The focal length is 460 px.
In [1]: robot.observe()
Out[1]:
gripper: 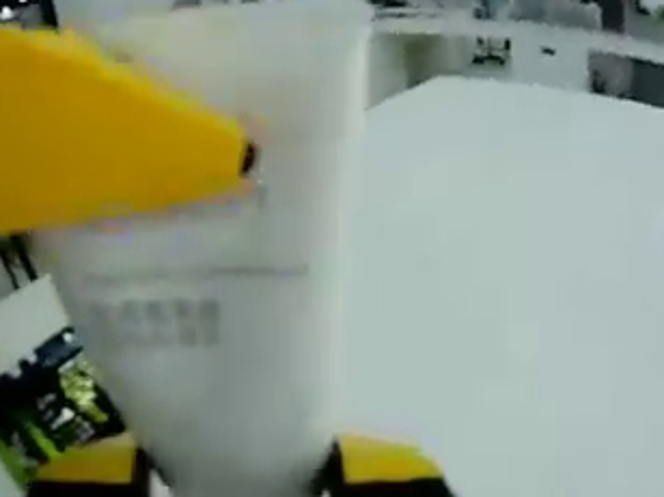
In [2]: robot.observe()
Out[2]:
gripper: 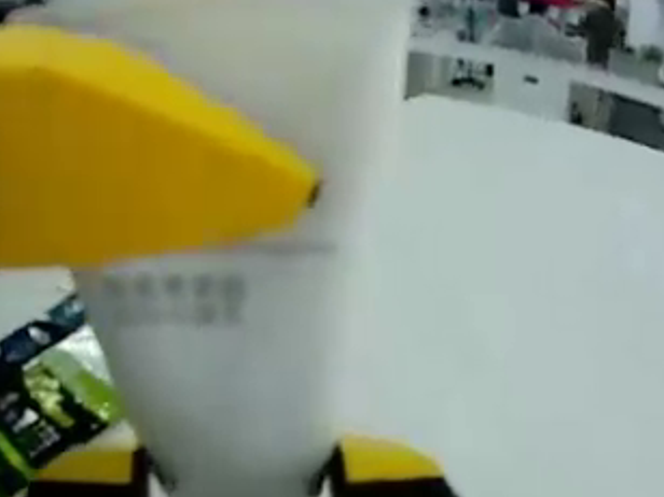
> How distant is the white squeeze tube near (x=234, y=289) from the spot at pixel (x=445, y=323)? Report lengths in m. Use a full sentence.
The estimated distance from the white squeeze tube near (x=234, y=289) to the spot at pixel (x=445, y=323) is 0.251 m.
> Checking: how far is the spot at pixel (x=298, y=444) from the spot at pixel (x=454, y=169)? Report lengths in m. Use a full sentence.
The Euclidean distance from the spot at pixel (x=298, y=444) to the spot at pixel (x=454, y=169) measures 0.515 m.
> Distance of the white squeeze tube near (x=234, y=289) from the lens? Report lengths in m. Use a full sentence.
The white squeeze tube near (x=234, y=289) appears at a camera distance of 0.062 m.
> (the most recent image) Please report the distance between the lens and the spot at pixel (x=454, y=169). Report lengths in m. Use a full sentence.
Measured from the camera, the spot at pixel (x=454, y=169) is 0.554 m away.
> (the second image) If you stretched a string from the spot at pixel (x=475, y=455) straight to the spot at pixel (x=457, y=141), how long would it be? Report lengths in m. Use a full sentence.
The Euclidean distance from the spot at pixel (x=475, y=455) to the spot at pixel (x=457, y=141) measures 0.551 m.
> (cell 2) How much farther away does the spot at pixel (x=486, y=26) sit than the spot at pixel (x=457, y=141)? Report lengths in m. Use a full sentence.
The spot at pixel (x=486, y=26) is farther from the camera than the spot at pixel (x=457, y=141) by 3.838 m.
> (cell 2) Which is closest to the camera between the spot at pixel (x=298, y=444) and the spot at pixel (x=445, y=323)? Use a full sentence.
From the camera's viewpoint, the closer of the spot at pixel (x=298, y=444) and the spot at pixel (x=445, y=323) is the spot at pixel (x=298, y=444).
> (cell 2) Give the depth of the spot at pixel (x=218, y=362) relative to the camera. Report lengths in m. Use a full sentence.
The estimated depth of the spot at pixel (x=218, y=362) from the camera is 0.068 m.
